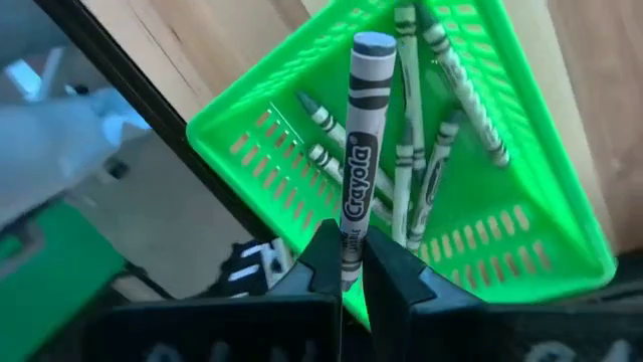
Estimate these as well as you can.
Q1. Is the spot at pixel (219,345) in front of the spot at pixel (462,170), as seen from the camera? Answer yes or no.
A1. yes

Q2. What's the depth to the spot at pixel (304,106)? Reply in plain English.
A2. Roughly 170 millimeters from the viewpoint.

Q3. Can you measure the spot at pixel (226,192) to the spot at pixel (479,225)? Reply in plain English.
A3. Estimated: 156 millimeters.

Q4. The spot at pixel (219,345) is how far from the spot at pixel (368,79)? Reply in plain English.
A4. roughly 54 millimeters

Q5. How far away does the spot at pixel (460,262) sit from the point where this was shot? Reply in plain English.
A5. Estimated at 184 millimeters.

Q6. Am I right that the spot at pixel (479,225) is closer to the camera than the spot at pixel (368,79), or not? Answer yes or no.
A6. no

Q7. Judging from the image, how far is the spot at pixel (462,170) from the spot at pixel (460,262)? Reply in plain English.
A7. Just about 52 millimeters.

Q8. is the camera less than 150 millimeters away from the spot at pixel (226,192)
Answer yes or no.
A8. no

